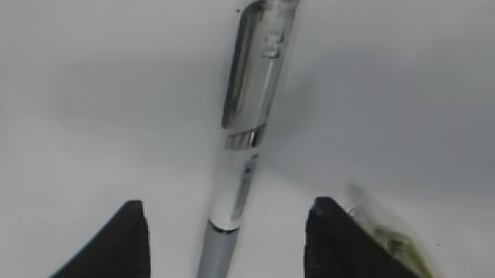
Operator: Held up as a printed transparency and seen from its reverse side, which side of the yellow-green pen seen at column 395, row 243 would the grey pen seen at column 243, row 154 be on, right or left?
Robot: Right.
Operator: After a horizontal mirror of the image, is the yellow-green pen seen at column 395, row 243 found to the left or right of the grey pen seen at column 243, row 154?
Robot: Left.
